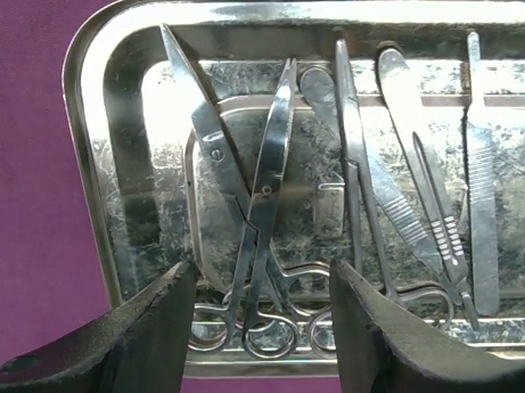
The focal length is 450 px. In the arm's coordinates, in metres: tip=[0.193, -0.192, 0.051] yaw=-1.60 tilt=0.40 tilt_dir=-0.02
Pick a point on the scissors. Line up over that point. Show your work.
Scissors: pixel (256, 185)
Going straight down, the gripper lands at: (266, 218)
Offset right in the image ≈ -0.003 m
Offset up in the image ≈ 0.015 m
Image right, in the arm's axes = (cos(yaw), sin(yaw)) = (cos(-1.60), sin(-1.60)) = (-0.029, -1.000)
Image up, in the arm's axes = (-sin(yaw), cos(yaw)) = (1.000, -0.029)
Move = offset right · image right + offset up · image up = -0.003 · (-0.029, -1.000) + 0.015 · (1.000, -0.029) = (0.015, 0.003) m
Target = tip + move = (0.193, -0.192) + (0.015, 0.003) = (0.208, -0.189) m
Length of the move = √(0.015² + 0.003²) = 0.015 m
Lined up already (within 0.02 m)? 0.015 < 0.02, so yes
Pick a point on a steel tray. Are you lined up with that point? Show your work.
Steel tray: pixel (87, 136)
Going straight down, the gripper lands at: (266, 218)
Offset right in the image ≈ -0.066 m
Offset up in the image ≈ 0.034 m
Image right, in the arm's axes = (cos(yaw), sin(yaw)) = (cos(-1.60), sin(-1.60)) = (-0.029, -1.000)
Image up, in the arm's axes = (-sin(yaw), cos(yaw)) = (1.000, -0.029)
Move = offset right · image right + offset up · image up = -0.066 · (-0.029, -1.000) + 0.034 · (1.000, -0.029) = (0.036, 0.065) m
Target = tip + move = (0.193, -0.192) + (0.036, 0.065) = (0.229, -0.127) m
Length of the move = √(0.036² + 0.065²) = 0.074 m
Lined up (within 0.02 m)? 0.074 ≥ 0.02, so no
